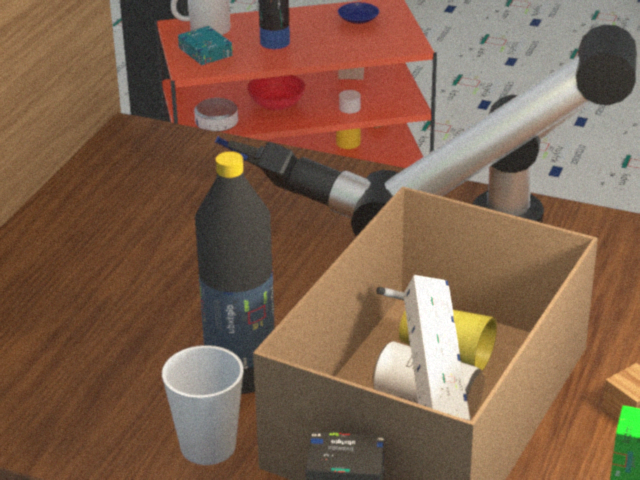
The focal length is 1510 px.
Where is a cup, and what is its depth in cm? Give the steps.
Position in the image: (205, 414)
Edge pixels: (202, 346), (202, 464)
Apparent size = 464 - 346 = 118 px
True size ≈ 13.6 cm
Depth = focal length · true size / apparent size = 1510 · 13.6 / 118 = 174.0 cm
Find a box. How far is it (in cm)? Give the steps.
Position in the image: (435, 347)
Edge pixels: (411, 352), (457, 345)
Apparent size = √((457 - 411)² + (352 - 345)²) = 47 px
True size ≈ 5.6 cm
Depth = focal length · true size / apparent size = 1510 · 5.6 / 47 = 179.9 cm
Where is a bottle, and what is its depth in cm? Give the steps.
Position in the image: (235, 265)
Edge pixels: (199, 274), (272, 271)
Apparent size = √((272 - 199)² + (274 - 271)²) = 73 px
True size ≈ 8.6 cm
Depth = focal length · true size / apparent size = 1510 · 8.6 / 73 = 177.9 cm
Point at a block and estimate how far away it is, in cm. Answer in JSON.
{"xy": [622, 392], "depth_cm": 177.0}
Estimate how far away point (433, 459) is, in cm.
159.9
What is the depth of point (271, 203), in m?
2.206
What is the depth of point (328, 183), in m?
2.086
